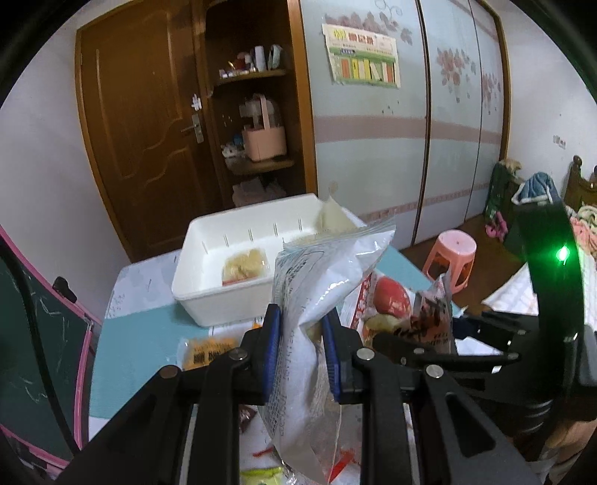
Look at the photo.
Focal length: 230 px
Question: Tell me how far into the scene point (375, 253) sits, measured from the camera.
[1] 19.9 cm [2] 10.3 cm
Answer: [2] 10.3 cm

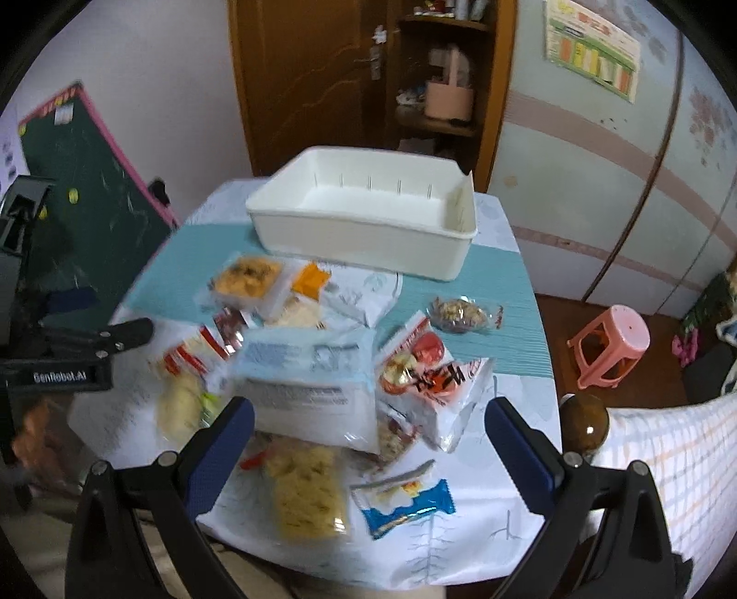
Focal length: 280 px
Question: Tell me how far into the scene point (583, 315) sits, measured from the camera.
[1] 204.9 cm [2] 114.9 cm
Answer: [2] 114.9 cm

